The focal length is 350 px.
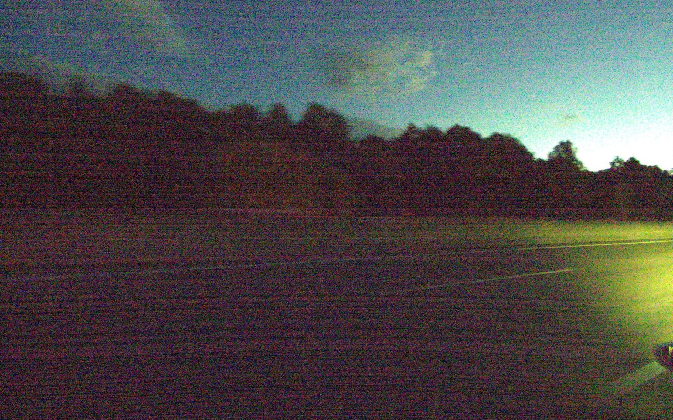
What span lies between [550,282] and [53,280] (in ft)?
33.6

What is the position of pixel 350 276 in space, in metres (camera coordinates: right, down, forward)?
(0.26, 1.37, 7.65)

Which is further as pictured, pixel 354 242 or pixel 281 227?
pixel 354 242

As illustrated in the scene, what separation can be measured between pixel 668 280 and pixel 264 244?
10.4 metres

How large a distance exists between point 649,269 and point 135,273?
44.6ft

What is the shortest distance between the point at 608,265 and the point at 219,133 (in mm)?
49837

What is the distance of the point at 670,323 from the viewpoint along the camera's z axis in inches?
197

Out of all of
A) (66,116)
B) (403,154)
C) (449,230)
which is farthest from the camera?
(403,154)

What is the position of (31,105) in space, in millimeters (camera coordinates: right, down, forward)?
(-39838, -13250, 44615)

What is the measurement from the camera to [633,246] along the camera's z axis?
17.2 metres

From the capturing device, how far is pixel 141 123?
158 feet

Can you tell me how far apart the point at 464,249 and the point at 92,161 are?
2061 inches

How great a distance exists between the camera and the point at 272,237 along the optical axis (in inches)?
407

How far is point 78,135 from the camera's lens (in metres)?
51.0

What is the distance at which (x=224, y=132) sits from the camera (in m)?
51.2

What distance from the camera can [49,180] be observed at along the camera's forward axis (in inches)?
1917

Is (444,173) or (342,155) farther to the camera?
(444,173)

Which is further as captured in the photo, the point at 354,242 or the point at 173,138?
the point at 173,138

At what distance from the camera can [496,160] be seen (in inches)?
3059

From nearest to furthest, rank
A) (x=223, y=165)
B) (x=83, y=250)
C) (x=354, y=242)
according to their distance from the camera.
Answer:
(x=83, y=250), (x=354, y=242), (x=223, y=165)

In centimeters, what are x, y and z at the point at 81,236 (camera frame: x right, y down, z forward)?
(-595, 53, 797)

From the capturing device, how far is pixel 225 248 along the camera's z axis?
9.53m

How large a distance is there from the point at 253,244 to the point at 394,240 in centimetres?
523
